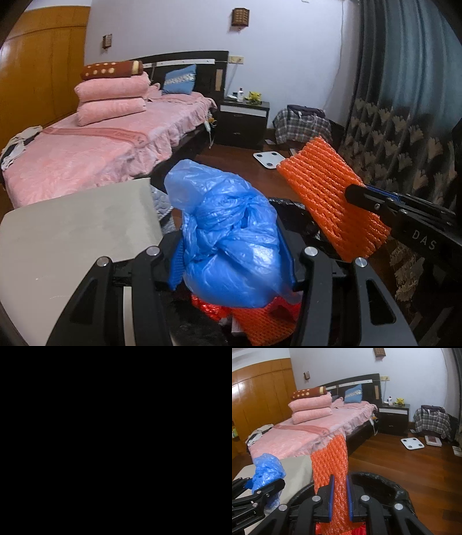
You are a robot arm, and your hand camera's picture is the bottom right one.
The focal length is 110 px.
What is the distance between the camera and the black-lined trash bin located at column 389, row 486, in feet? Reply in plain English.
Judging by eye, the black-lined trash bin located at column 389, row 486 is 0.9 feet from the camera.
Which is closer to where the photo was taken from, the point at column 301, row 371 or the point at column 302, row 394? Reply in plain English.
Of the point at column 301, row 371 and the point at column 302, row 394, the shallower in depth is the point at column 302, row 394.
please estimate depth for the point at column 355, row 393
Give it in feet. Reply in plain English.
Along the camera's viewing axis, the point at column 355, row 393 is 6.0 feet out.
